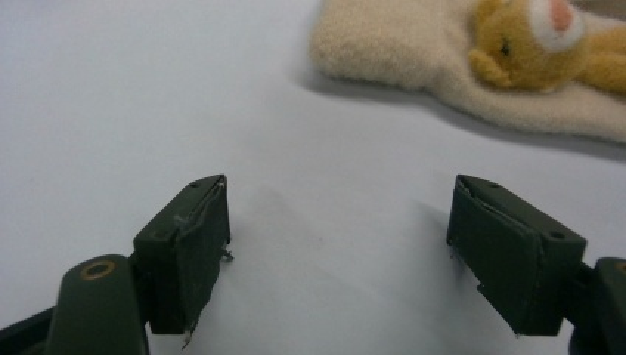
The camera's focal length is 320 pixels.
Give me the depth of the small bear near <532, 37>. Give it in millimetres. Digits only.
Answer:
112
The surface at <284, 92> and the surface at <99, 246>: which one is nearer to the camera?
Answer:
surface at <99, 246>
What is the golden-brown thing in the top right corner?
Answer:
A plush animal, like a bear
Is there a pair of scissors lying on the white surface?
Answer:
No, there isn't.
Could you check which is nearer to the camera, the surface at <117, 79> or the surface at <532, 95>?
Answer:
surface at <532, 95>
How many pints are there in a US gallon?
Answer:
There are 8 pints in a US gallon.
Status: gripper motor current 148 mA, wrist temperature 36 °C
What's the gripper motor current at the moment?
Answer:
148 mA
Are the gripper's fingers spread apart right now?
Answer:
Yes, they're apart.
